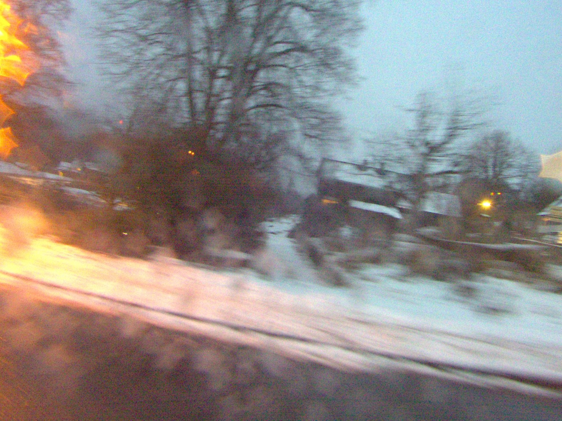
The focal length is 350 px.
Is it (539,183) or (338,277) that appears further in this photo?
(539,183)

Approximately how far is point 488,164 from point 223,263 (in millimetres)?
6682

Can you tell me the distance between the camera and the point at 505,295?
6260 mm

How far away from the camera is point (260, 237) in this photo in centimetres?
866

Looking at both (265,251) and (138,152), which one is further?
(265,251)

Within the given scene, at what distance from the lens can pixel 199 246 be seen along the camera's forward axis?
7.80 meters

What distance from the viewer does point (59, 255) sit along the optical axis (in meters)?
7.22

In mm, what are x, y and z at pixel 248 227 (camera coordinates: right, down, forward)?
(-788, 410, 8470)

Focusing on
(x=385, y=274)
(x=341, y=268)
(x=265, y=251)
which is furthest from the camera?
(x=341, y=268)

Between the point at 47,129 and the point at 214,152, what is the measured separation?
9987mm

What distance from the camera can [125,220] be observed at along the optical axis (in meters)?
8.21

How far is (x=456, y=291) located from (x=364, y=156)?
10373mm

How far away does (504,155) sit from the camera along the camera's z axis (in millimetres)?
8654

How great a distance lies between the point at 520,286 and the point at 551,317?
4.19ft

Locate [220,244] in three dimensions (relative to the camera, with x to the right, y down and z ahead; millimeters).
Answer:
(-1376, 731, 7867)

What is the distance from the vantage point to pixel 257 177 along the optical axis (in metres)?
9.00

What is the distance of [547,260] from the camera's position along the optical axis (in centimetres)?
791

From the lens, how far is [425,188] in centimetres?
1556

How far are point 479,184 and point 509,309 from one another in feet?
11.7

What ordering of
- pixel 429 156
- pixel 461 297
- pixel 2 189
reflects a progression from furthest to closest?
pixel 429 156 > pixel 2 189 > pixel 461 297

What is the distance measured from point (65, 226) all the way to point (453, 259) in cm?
948

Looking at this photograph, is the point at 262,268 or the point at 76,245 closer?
the point at 262,268

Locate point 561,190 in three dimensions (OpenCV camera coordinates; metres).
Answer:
(50.65, -3.52, 61.54)
